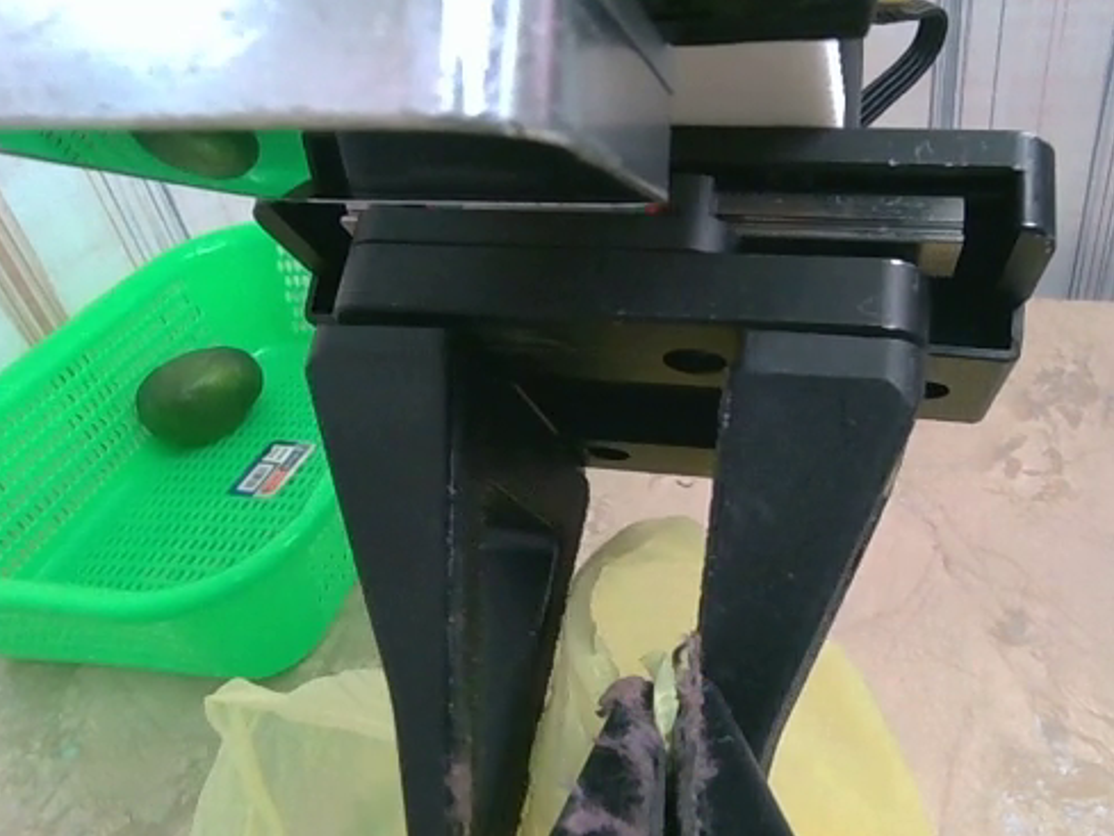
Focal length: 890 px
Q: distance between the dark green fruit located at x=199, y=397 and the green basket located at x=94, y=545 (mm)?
The distance is about 109 mm.

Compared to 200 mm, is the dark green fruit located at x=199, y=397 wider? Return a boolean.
false

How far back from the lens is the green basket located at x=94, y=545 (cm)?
It's roughly 53.2 cm from the lens.

